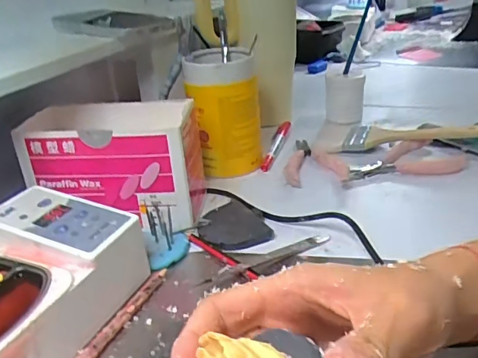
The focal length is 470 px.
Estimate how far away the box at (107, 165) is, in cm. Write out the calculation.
Edges: (19, 164), (202, 164)
Actual span ≈ 18.3 cm
Apparent span = 202 - 19 = 183 px
Distance from the camera = focal length × actual span / apparent span = 470 × 18.3 / 183 = 47.0 cm
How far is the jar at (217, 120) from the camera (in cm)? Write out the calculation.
Edges: (215, 48), (232, 177)
Actual span ≈ 15.3 cm
Apparent span = √((232 - 215)² + (177 - 48)²) = 130 px
Distance from the camera = focal length × actual span / apparent span = 470 × 15.3 / 130 = 55.3 cm
